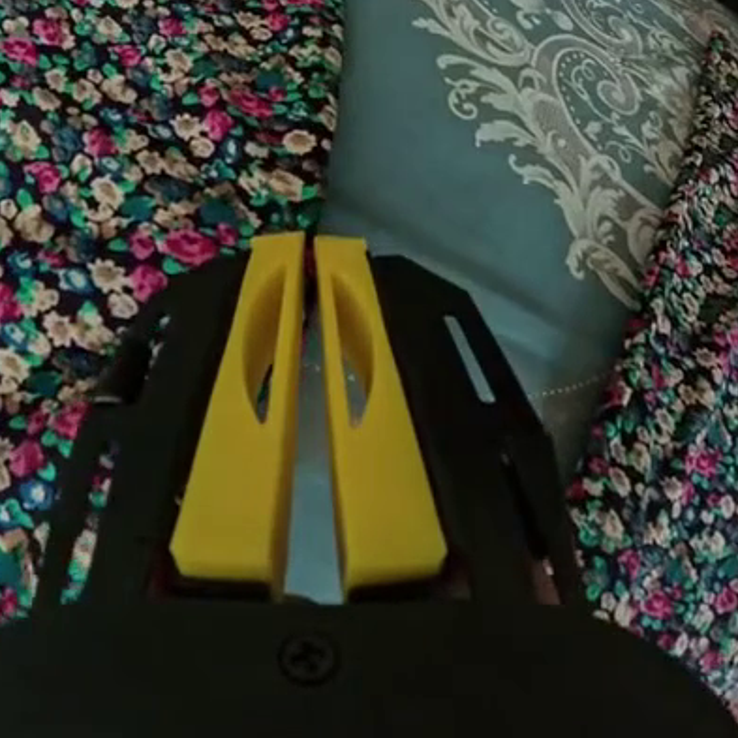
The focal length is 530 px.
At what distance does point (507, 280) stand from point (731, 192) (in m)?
0.321

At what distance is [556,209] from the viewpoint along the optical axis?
381 mm

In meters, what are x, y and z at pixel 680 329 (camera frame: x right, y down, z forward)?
(0.262, -0.023, 0.405)

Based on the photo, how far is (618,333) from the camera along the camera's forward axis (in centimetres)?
38.3

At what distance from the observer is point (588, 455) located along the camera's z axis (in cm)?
32.8

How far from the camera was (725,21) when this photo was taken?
0.545 meters

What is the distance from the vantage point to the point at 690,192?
1.379 ft

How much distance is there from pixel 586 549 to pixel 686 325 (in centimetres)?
22.2

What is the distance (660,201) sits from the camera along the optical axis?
42.4cm

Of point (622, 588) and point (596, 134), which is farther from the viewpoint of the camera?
point (596, 134)

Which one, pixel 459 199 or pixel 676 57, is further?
pixel 676 57

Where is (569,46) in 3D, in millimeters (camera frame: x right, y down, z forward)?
(202, -296, 423)

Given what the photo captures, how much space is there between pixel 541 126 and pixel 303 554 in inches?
14.25

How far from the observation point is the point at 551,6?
0.426 metres

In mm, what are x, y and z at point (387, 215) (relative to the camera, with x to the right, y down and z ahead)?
(13, -99, 331)

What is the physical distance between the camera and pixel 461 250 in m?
0.347

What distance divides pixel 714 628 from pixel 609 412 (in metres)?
0.232

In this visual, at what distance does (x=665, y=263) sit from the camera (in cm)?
37.8

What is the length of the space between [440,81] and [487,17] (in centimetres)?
10.7

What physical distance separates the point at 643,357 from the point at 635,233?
12.3 centimetres

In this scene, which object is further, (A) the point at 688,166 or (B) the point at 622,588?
(A) the point at 688,166
